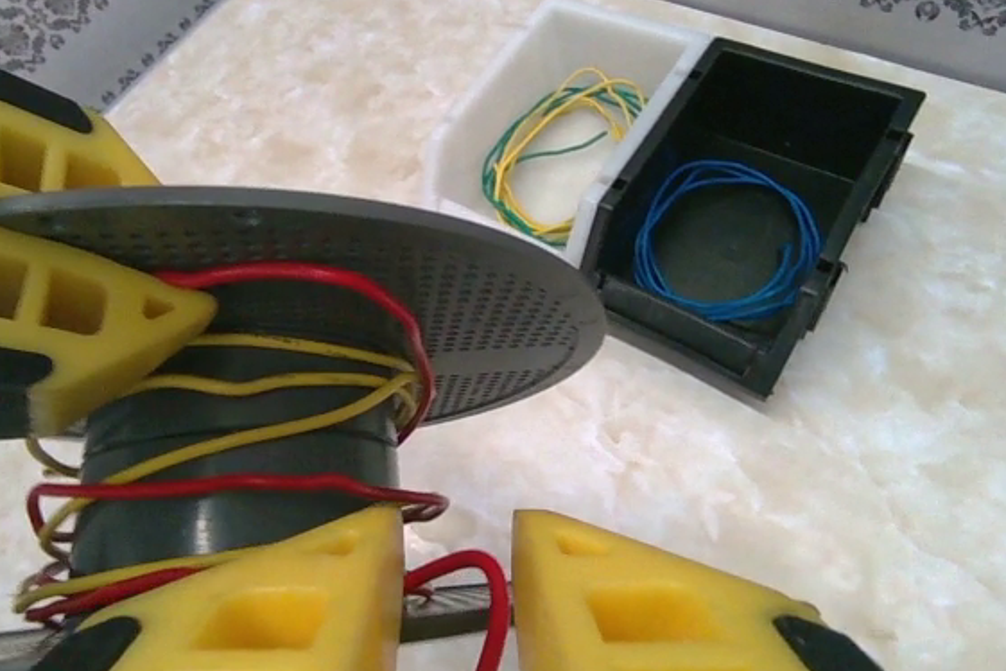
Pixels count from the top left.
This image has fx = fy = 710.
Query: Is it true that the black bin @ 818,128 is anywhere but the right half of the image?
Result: No
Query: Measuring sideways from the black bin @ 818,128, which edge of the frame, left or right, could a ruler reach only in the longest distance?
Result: Left
